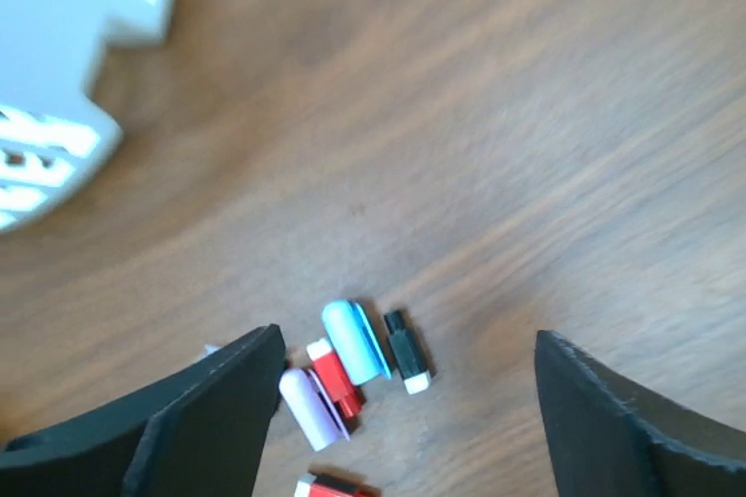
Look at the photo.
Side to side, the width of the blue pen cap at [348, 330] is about 19 millimeters.
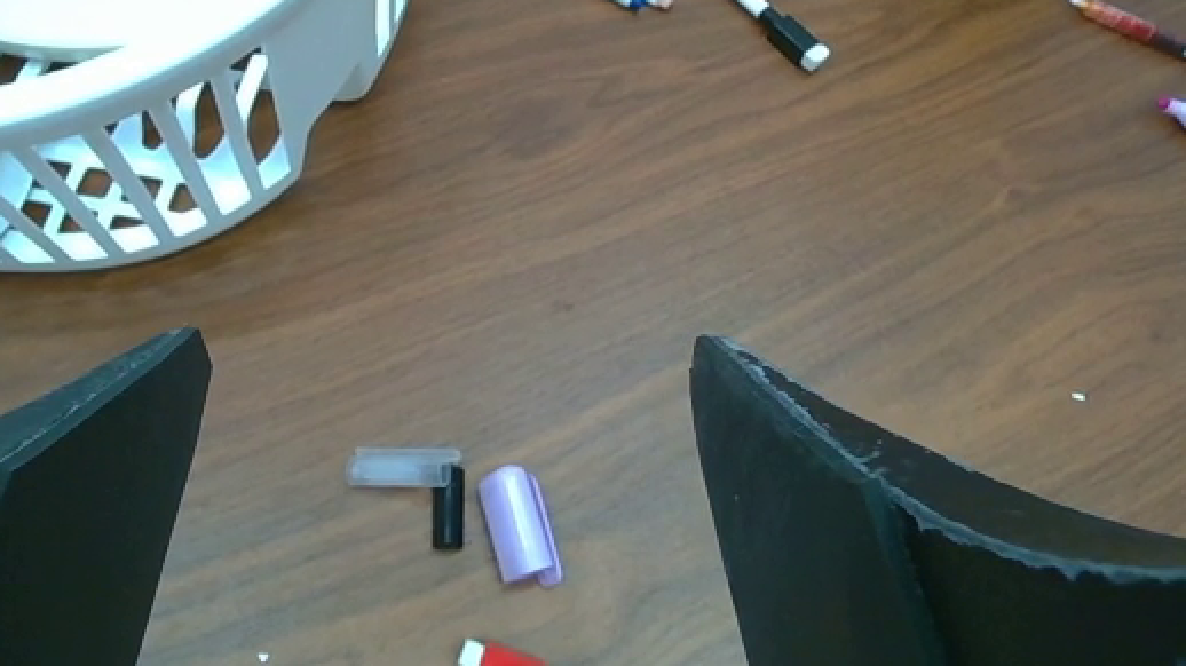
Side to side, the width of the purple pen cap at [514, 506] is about 22 millimeters.
